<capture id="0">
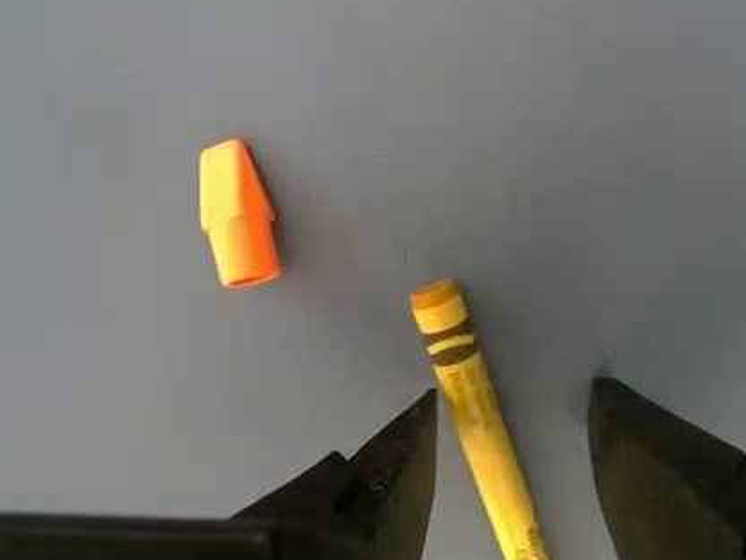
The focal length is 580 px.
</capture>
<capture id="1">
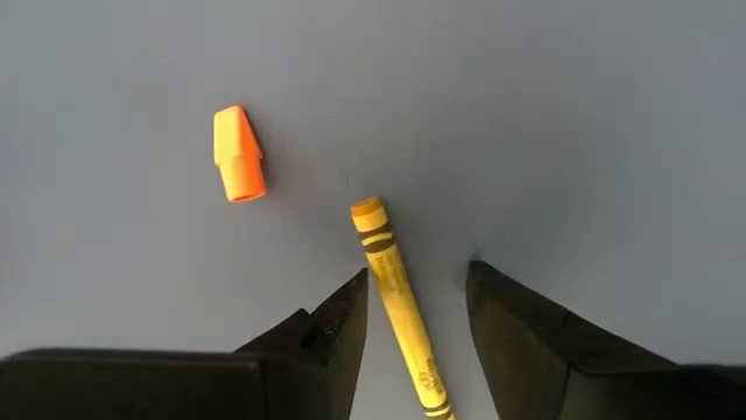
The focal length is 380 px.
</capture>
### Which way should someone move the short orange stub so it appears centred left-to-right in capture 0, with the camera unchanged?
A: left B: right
B

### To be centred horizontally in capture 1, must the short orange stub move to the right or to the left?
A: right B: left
A

